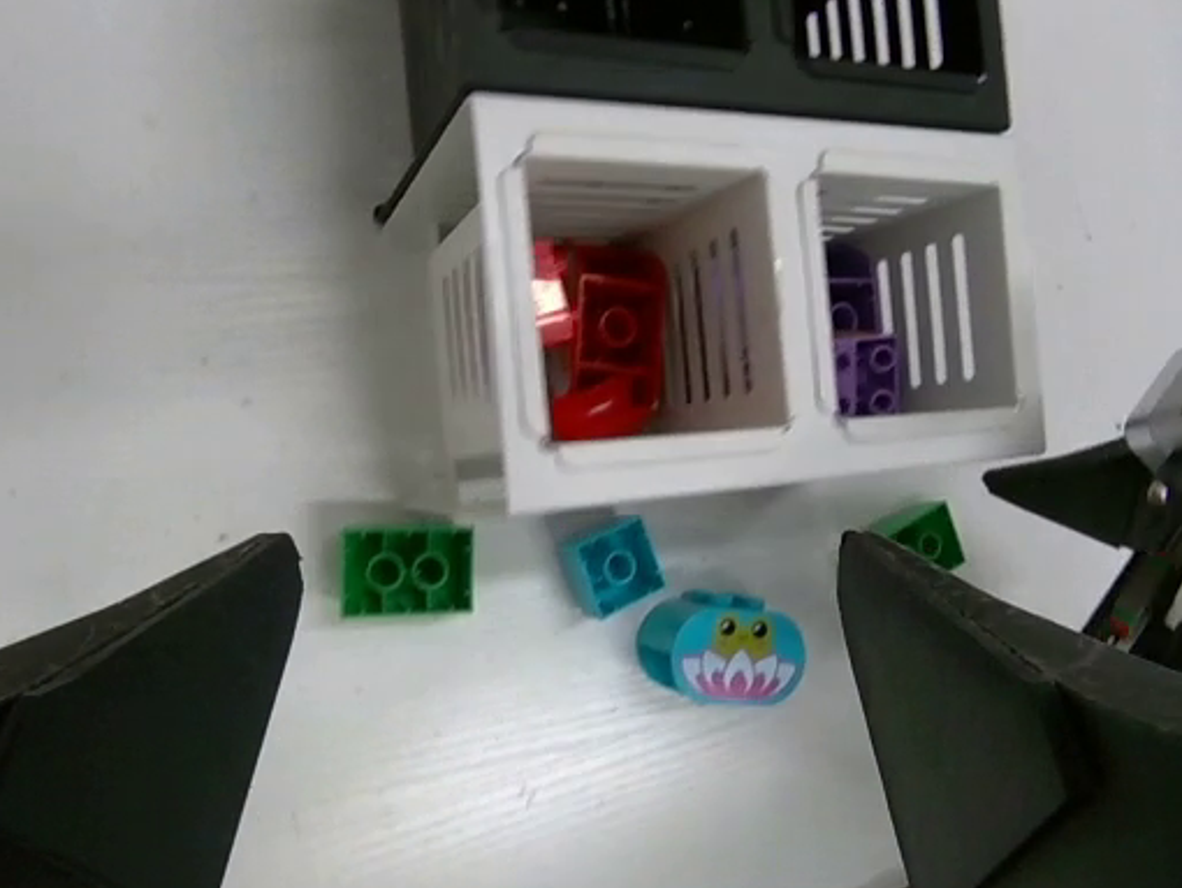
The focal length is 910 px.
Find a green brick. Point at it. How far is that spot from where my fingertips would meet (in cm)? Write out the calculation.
Where the fingertips would meet: at (562, 552), depth ≈ 14.9 cm
Green brick: at (402, 569), depth ≈ 32.2 cm
Forward = object depth - fingertip depth = 32.2 - 14.9 = 17.3 cm
Right of the fingertips ≈ -6.4 cm
Down from the fingertips ≈ 2.5 cm
Total distance = √(forward² + right² + down²) = √(17.3² + (-6.4)² + 2.5²) = 18.6 cm
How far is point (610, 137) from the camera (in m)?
0.241
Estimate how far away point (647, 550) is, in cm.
36.0
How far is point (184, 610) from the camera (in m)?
0.111
